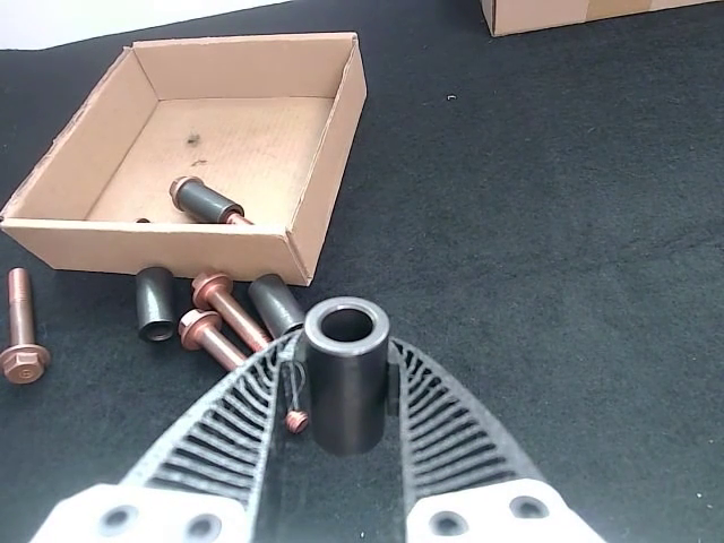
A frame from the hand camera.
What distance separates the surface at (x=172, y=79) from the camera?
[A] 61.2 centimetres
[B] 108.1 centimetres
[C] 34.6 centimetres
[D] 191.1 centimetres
[C]
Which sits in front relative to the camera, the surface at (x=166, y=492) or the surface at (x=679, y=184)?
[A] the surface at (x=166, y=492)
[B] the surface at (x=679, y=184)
[A]
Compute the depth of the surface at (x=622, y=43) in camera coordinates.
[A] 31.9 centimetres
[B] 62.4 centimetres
[A]
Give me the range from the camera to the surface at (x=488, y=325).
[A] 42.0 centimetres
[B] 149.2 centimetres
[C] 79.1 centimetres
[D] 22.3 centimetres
[D]
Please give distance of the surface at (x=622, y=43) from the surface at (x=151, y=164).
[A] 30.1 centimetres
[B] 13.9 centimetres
[A]
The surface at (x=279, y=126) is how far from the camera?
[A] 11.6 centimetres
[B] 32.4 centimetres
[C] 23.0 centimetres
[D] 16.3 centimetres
[B]
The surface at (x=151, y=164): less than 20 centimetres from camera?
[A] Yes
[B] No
[B]
